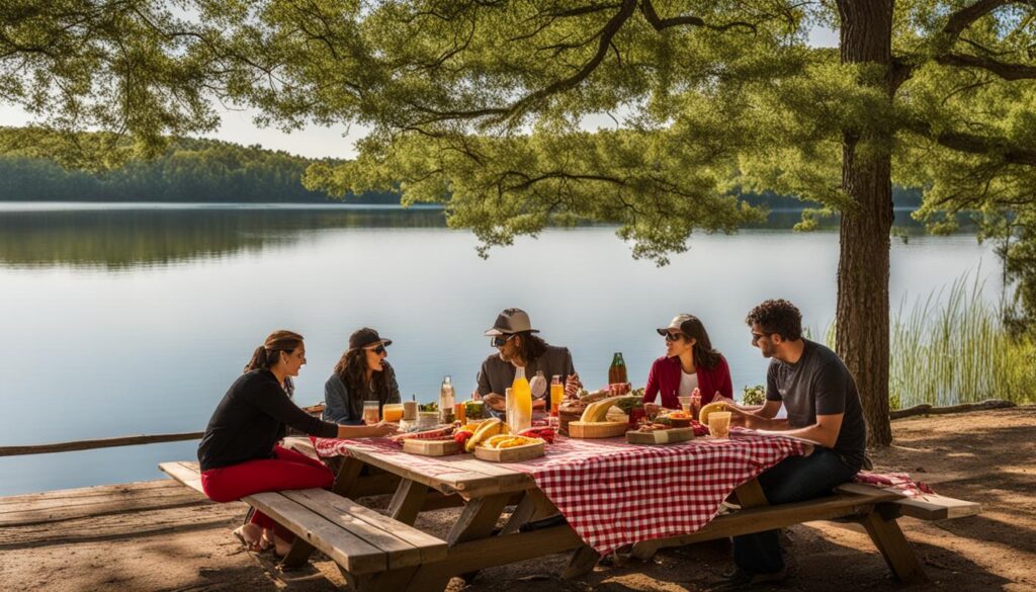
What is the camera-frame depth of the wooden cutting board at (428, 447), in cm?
427.0
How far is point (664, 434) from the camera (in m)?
4.244
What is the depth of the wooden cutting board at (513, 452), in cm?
405.1
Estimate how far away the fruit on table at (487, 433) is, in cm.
427.3
